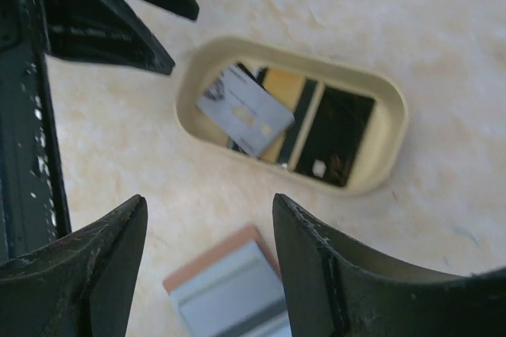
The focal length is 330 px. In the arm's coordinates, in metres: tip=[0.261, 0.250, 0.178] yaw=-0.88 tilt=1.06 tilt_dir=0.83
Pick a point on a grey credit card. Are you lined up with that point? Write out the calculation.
Grey credit card: pixel (237, 104)
Spot straight below the gripper: (253, 208)
Error right in the picture: about -0.012 m
Error up in the picture: about 0.097 m
Picture right, in the arm's axes = (cos(yaw), sin(yaw)) = (cos(-0.88), sin(-0.88)) = (0.637, -0.771)
Picture up, in the arm's axes = (-sin(yaw), cos(yaw)) = (0.771, 0.637)
Move = error right * picture right + error up * picture up = -0.012 * (0.637, -0.771) + 0.097 * (0.771, 0.637) = (0.067, 0.071) m
Goal = tip + move = (0.261, 0.250) + (0.067, 0.071) = (0.328, 0.321) m
Length of the move = sqrt(0.067^2 + 0.071^2) = 0.098 m
Lined up (within 0.02 m)? 0.098 >= 0.02, so no
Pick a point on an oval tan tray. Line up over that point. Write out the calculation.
Oval tan tray: pixel (228, 49)
Spot straight below the gripper: (253, 208)
Error right in the picture: about -0.022 m
Error up in the picture: about 0.157 m
Picture right, in the arm's axes = (cos(yaw), sin(yaw)) = (cos(-0.88), sin(-0.88)) = (0.637, -0.771)
Picture up, in the arm's axes = (-sin(yaw), cos(yaw)) = (0.771, 0.637)
Move = error right * picture right + error up * picture up = -0.022 * (0.637, -0.771) + 0.157 * (0.771, 0.637) = (0.107, 0.117) m
Goal = tip + move = (0.261, 0.250) + (0.107, 0.117) = (0.368, 0.367) m
Length of the move = sqrt(0.107^2 + 0.117^2) = 0.159 m
Lined up to begin with (within 0.02 m)? 0.159 >= 0.02, so no
